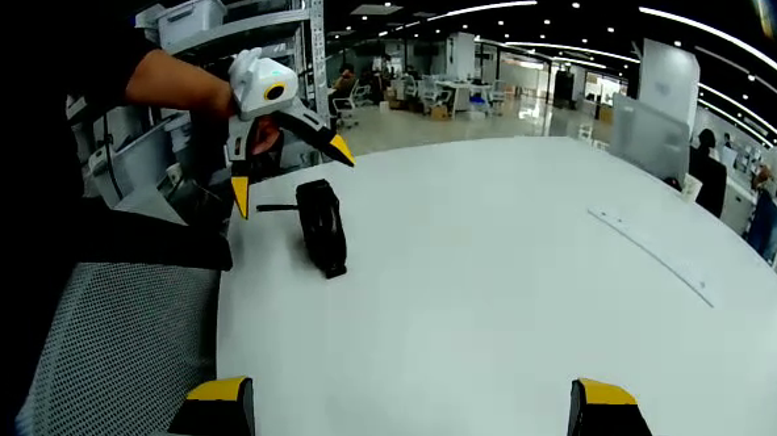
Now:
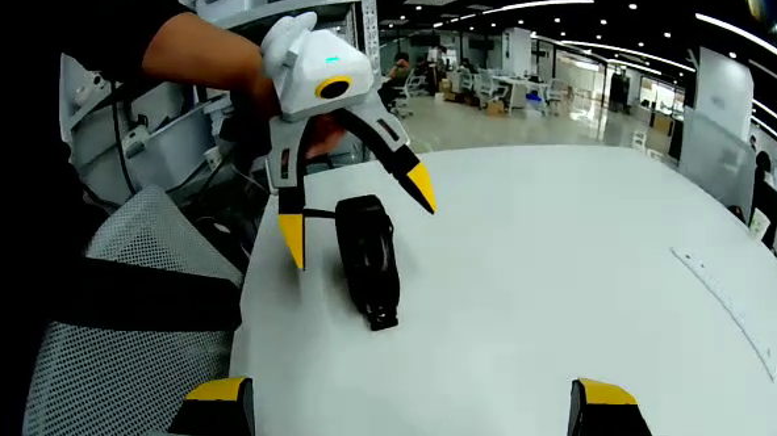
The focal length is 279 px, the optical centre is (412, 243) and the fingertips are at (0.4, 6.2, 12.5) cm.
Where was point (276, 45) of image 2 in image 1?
[239, 69]
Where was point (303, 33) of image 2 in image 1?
[255, 60]
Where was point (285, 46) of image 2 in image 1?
[246, 68]
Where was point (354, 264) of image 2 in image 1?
[311, 228]
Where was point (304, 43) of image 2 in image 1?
[257, 65]
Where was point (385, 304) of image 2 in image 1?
[336, 260]
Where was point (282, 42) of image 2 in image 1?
[243, 67]
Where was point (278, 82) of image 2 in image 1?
[238, 91]
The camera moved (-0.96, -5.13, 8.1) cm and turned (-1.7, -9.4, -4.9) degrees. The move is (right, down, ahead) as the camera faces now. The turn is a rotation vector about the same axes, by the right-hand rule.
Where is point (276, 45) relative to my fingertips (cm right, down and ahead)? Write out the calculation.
Same point in image 1: (239, 69)
Lens distortion: too large to triangulate
Depth ≈ 14.9 cm
Right of the camera ≈ -10.1 cm
Down from the camera ≈ -14.7 cm
Offset = (right, down, depth) − fingertips = (-10.1, -14.7, 14.9) − (0.4, 6.2, 12.5) = (-10.5, -20.9, 2.4) cm
Between the fingers? no
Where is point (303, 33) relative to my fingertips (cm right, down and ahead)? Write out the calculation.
Same point in image 1: (255, 60)
Lens distortion: too large to triangulate
Depth ≈ 15.6 cm
Right of the camera ≈ -8.4 cm
Down from the camera ≈ -16.2 cm
Offset = (right, down, depth) − fingertips = (-8.4, -16.2, 15.6) − (0.4, 6.2, 12.5) = (-8.8, -22.4, 3.1) cm
Between the fingers? no
